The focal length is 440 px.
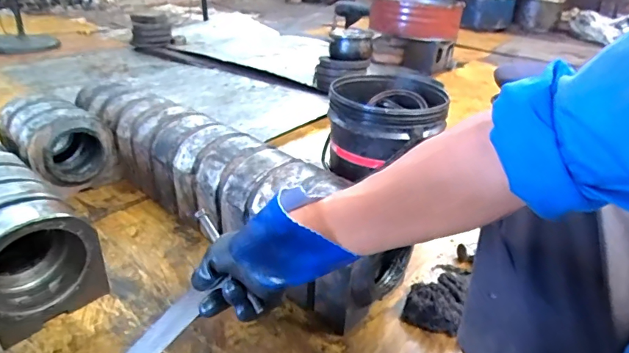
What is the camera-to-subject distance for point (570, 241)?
46.2 cm

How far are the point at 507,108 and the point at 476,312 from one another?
1.389 ft

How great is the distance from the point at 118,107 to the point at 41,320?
2.406 feet

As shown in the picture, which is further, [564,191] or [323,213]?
[323,213]

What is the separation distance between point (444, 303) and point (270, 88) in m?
1.75

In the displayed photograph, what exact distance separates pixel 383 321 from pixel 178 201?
0.63 meters

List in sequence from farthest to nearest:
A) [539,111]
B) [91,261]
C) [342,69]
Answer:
1. [342,69]
2. [91,261]
3. [539,111]

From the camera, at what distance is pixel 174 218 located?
4.004ft

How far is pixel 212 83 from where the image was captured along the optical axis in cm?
261.6

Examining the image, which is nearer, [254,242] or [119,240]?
[254,242]

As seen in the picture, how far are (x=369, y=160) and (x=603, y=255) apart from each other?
65.8cm

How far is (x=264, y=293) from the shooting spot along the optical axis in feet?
1.56

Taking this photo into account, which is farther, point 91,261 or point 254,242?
point 91,261

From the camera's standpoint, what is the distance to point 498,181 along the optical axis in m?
0.37

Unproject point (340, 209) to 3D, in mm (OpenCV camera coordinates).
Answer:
(26, 32, 432)

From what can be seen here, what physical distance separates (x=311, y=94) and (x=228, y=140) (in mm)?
1191

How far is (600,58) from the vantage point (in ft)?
0.97

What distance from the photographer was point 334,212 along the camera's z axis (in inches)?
16.97

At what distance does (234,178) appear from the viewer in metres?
1.02

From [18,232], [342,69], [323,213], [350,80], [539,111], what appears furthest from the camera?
[342,69]

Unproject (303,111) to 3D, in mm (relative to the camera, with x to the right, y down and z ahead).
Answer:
(-48, -300, 2007)

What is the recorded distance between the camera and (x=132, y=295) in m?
0.96

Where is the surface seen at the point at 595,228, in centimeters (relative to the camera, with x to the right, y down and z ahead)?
(28.8, 5.3, 44.5)
